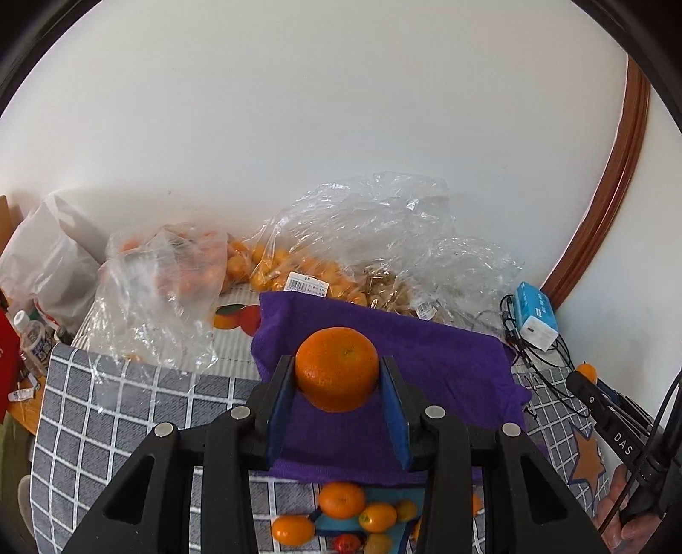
| width of the large orange at (337, 360) in scene | 3.5 cm. |
| camera-nearest of the large orange at (337, 360) and the purple towel | The large orange. |
